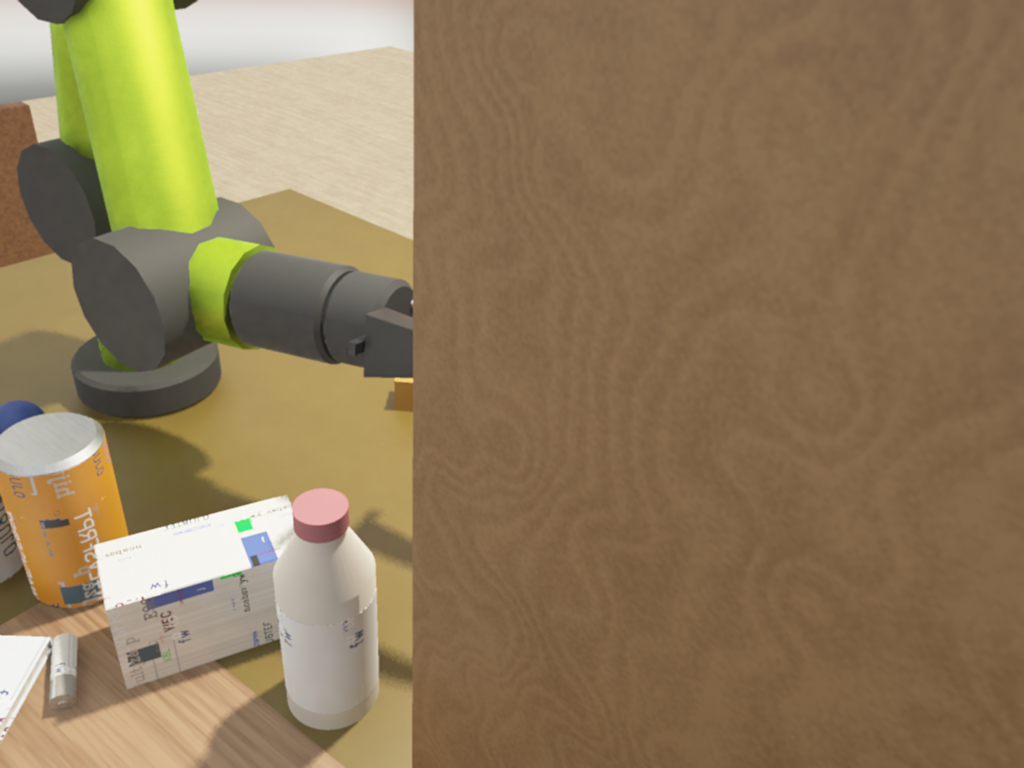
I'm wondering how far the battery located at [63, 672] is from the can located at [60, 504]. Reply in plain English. A string stretched from the can located at [60, 504] to the battery located at [63, 672] would measure 102 mm.
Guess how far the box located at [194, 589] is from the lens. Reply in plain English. The range from the camera to the box located at [194, 589] is 517 mm.
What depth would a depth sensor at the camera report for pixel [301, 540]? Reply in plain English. The distance from the camera to pixel [301, 540] is 462 mm.
